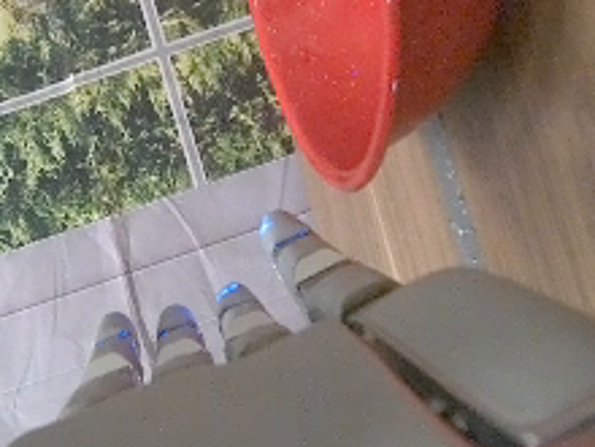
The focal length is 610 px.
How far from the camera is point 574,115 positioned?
18.9 cm

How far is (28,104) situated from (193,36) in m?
0.154

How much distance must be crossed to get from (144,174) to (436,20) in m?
0.376

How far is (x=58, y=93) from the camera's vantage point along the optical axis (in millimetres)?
496

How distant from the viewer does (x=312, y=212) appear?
0.509 meters

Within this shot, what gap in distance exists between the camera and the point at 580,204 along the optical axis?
197 millimetres

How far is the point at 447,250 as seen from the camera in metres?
0.287

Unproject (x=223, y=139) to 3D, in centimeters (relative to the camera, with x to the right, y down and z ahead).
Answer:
(-6.7, -6.6, 51.8)

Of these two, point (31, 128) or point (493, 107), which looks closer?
point (493, 107)

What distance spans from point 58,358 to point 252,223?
0.193 metres

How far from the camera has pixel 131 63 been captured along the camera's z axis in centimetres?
50.8

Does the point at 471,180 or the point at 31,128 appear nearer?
the point at 471,180

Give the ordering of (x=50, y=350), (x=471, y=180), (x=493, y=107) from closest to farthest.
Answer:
1. (x=493, y=107)
2. (x=471, y=180)
3. (x=50, y=350)

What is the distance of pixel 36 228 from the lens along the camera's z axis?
0.477 metres

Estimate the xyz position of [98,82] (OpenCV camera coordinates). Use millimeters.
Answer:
(-174, -113, 501)

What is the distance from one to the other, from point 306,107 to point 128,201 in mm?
280

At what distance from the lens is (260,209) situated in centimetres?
51.9

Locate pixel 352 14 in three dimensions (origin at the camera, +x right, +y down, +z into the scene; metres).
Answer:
(0.019, -0.078, 0.257)

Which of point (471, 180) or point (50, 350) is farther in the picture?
point (50, 350)

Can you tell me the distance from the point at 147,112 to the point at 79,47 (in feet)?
0.265

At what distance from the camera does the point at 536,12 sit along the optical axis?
0.193 meters

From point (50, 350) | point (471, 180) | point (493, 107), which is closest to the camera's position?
point (493, 107)

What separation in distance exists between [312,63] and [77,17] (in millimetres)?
328
